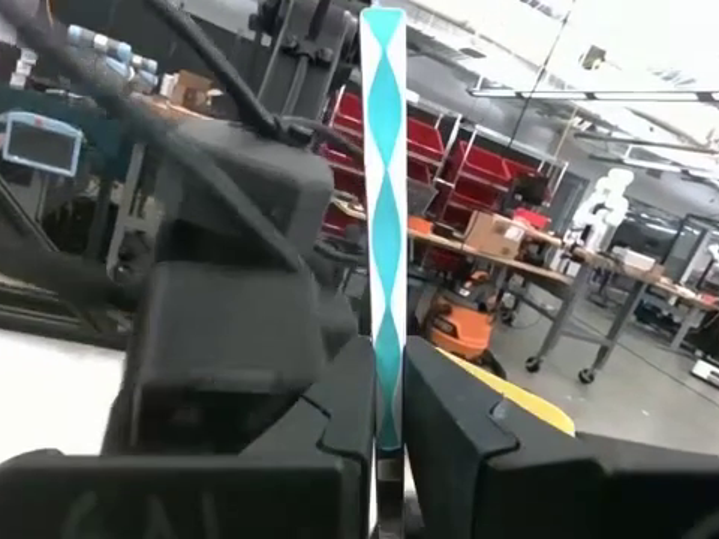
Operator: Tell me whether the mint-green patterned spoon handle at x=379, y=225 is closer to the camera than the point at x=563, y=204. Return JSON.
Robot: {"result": true}
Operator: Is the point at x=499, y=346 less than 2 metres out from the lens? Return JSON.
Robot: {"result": false}
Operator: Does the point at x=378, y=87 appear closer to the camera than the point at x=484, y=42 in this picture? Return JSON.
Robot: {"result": true}
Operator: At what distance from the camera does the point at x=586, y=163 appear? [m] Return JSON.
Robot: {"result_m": 5.2}
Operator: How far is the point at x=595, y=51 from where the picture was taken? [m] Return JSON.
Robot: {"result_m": 4.8}
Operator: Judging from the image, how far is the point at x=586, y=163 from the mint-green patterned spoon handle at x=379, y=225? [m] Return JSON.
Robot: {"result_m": 5.8}
